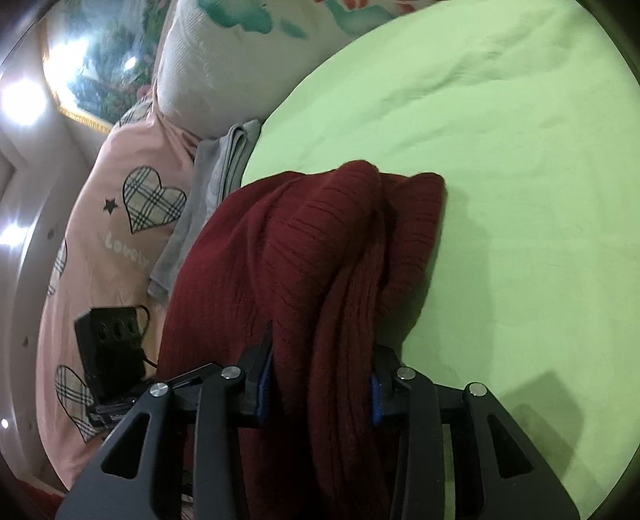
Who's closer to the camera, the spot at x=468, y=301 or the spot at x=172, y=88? The spot at x=468, y=301
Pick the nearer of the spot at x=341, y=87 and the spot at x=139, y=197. The spot at x=341, y=87
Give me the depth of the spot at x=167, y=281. Roughly 56.5 cm
